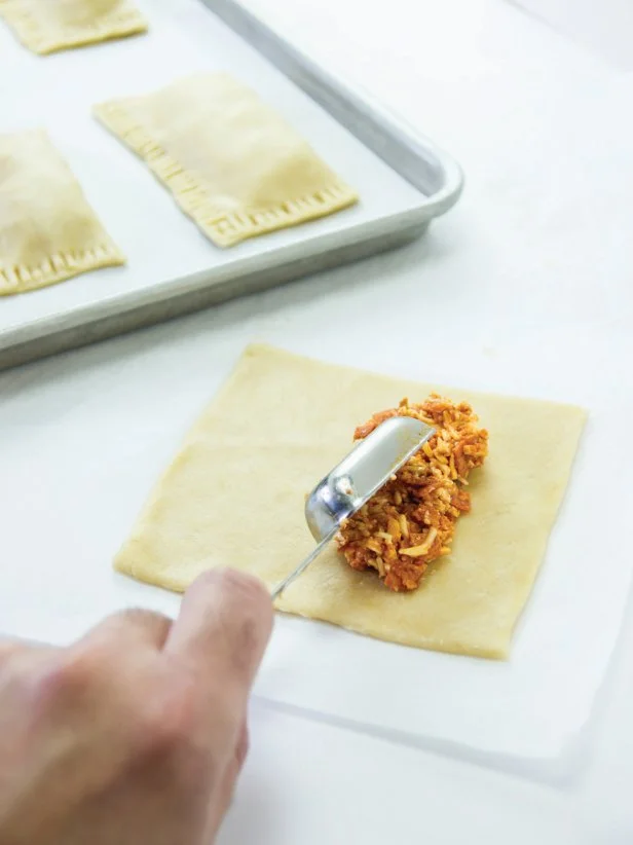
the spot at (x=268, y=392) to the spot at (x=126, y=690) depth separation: 0.192 meters
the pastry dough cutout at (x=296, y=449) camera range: 0.529 meters
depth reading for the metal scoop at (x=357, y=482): 0.481 meters
